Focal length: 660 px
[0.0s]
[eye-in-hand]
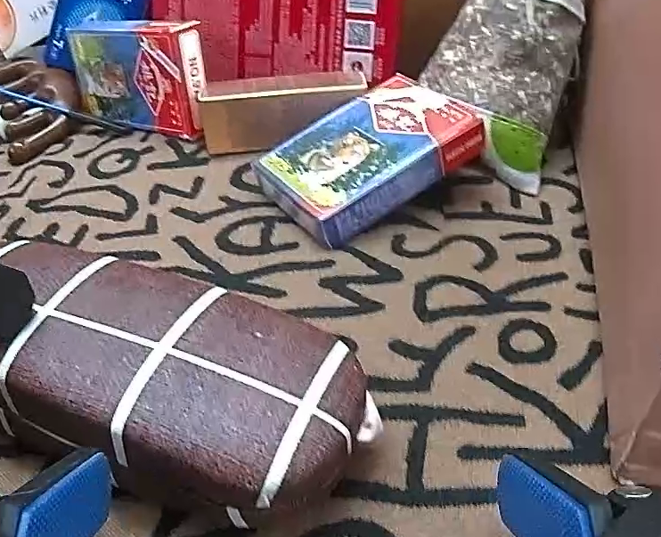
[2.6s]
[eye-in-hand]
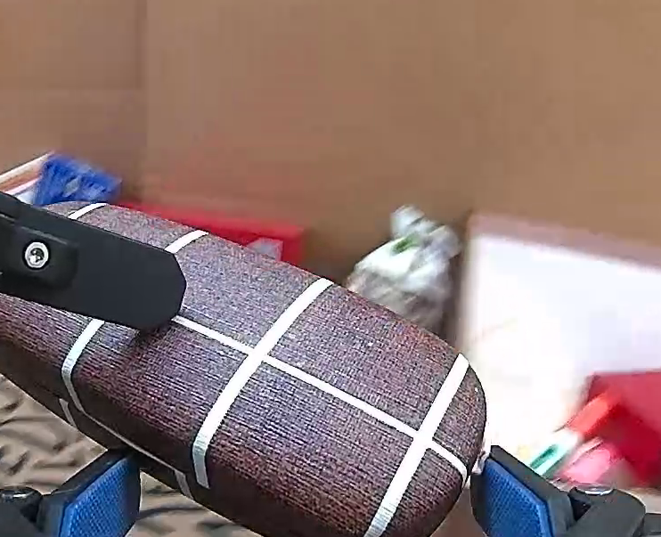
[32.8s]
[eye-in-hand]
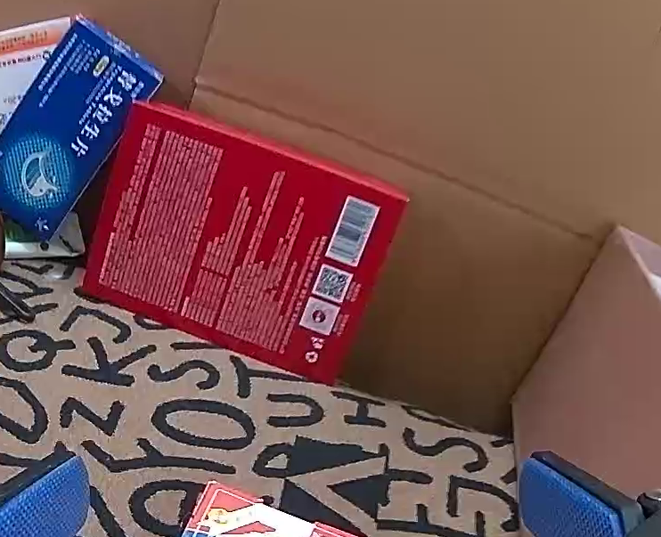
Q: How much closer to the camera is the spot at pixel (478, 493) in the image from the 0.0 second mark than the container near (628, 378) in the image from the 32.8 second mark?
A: 62 mm.
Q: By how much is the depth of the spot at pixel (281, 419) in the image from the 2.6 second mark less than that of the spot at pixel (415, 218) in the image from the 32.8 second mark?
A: 217 mm.
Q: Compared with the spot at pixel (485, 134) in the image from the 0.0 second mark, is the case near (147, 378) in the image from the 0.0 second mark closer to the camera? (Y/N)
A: Y.
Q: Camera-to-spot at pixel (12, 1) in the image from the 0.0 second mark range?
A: 378 mm.
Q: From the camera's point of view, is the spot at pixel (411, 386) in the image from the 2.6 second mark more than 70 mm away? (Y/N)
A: Y.
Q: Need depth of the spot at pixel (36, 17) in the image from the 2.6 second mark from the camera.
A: 420 mm.
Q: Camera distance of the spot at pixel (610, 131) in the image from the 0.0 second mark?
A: 253 mm.
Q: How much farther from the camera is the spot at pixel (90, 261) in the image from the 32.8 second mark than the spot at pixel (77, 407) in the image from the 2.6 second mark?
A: 182 mm.
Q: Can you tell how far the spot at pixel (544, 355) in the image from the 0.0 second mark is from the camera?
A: 217 mm.
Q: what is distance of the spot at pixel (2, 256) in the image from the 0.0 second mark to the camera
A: 182 mm.
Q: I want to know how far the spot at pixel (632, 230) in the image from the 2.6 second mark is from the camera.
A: 391 mm.
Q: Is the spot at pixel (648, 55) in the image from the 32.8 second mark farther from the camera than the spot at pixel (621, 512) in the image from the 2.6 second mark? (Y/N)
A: Y.
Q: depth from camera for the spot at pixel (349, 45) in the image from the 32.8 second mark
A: 310 mm.
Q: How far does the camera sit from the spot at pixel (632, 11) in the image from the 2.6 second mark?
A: 344 mm.
